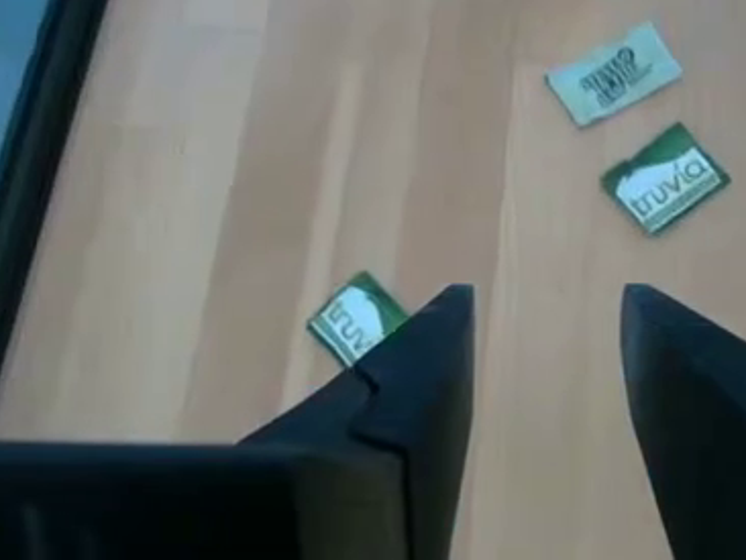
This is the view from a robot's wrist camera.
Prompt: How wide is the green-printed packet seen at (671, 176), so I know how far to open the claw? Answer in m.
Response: 0.047

